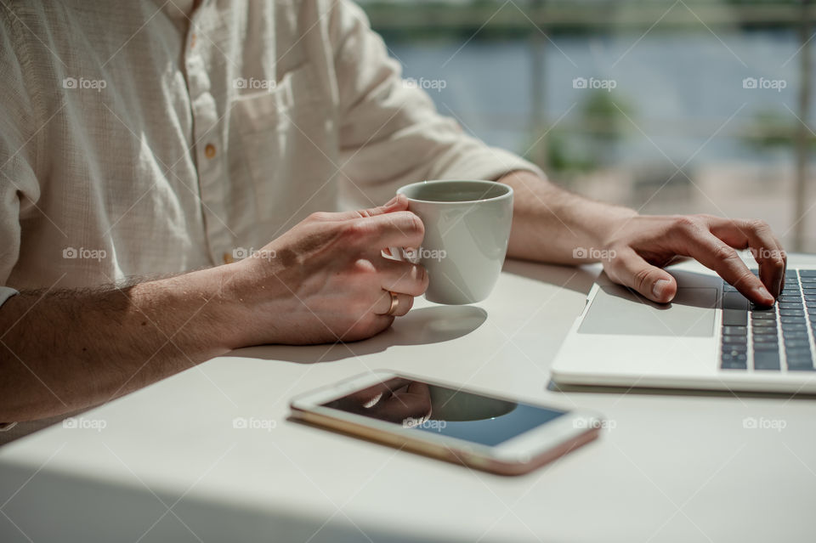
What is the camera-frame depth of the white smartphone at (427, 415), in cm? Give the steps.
Edges: (303, 394), (574, 451)
Actual span parallel to the image plane ~ 16.3 cm
Span in the image = sqrt((574 - 303)**2 + (451 - 394)**2) = 277 px
Focal length ~ 730 px
Depth = focal length * actual span / span in the image = 730 * 16.3 / 277 = 43.0 cm
